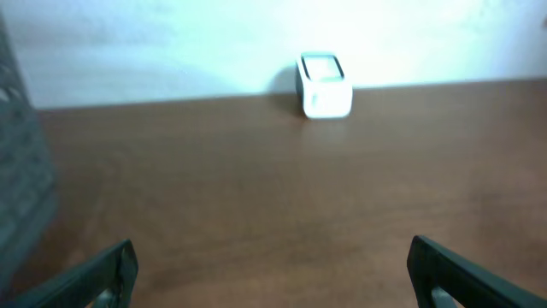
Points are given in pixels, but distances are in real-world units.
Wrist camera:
1. Now find how far the point at (93, 196) is from the point at (491, 248).
~45.4 cm
2. Is the camera closer to the point at (428, 140) than to the point at (377, 174)?
no
3. i need the depth for the point at (255, 42)
~56.6 cm
